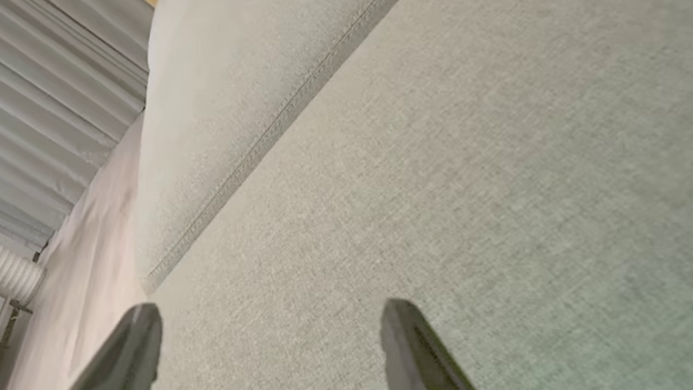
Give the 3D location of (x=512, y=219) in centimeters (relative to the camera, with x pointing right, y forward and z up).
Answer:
(5.2, 18.5, -0.9)

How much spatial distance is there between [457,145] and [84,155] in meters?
3.916

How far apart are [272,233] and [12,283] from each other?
3.350 meters

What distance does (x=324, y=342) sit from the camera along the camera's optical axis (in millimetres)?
210

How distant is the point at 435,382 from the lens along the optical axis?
82 mm

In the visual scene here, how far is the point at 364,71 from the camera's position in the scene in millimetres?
348

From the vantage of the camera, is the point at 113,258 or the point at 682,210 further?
the point at 113,258

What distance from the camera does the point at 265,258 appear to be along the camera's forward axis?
28.3 cm

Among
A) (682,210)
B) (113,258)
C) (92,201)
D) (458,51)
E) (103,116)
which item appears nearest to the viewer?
(682,210)

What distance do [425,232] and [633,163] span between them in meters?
0.069

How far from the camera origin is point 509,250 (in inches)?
7.02

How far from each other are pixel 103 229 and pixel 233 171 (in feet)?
7.410

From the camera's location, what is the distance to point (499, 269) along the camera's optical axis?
17.6 centimetres

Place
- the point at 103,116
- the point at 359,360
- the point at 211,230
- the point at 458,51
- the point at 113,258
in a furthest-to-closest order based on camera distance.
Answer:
the point at 103,116, the point at 113,258, the point at 211,230, the point at 458,51, the point at 359,360

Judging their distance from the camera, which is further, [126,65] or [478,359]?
[126,65]

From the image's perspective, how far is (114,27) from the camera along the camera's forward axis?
341.4 cm

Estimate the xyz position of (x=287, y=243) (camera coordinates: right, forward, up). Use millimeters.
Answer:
(-30, 276, -25)

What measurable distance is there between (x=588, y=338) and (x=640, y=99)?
7.7cm

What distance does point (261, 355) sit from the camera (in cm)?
23.4

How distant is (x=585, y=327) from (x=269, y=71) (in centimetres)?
48.5

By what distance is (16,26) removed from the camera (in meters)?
3.252

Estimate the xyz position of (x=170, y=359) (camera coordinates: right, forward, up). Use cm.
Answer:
(-10.1, 29.7, -9.4)

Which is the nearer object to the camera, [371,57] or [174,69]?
[371,57]
